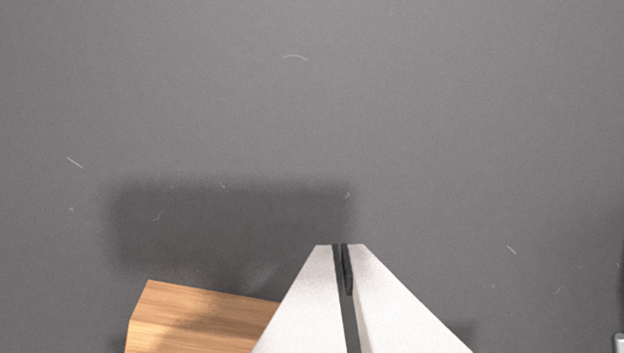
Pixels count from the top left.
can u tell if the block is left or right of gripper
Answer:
left
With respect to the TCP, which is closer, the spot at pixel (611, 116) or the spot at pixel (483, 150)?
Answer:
the spot at pixel (483, 150)
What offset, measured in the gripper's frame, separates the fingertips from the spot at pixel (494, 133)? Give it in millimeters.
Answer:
right 56 mm, then up 33 mm, then forward 25 mm
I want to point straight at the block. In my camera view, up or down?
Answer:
down
